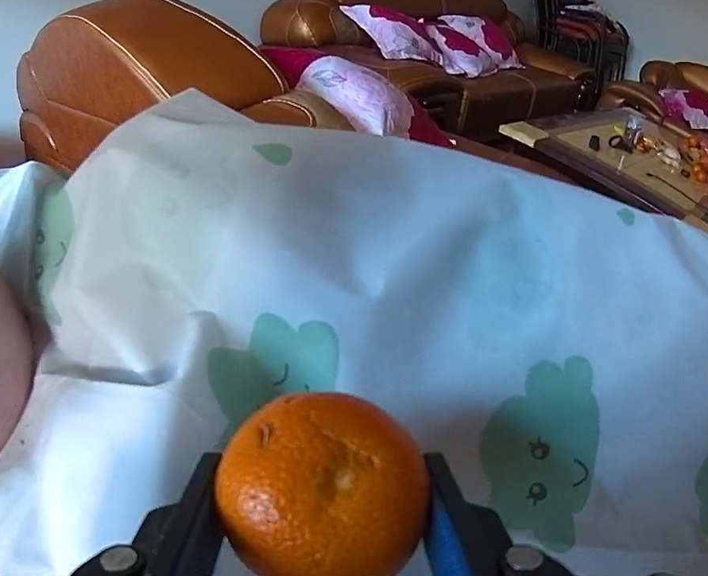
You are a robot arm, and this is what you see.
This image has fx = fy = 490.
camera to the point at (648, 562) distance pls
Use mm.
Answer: 124 millimeters
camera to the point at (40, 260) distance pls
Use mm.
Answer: 167 millimeters
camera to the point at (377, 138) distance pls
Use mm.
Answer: 193 millimeters
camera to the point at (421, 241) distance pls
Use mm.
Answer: 165 millimeters
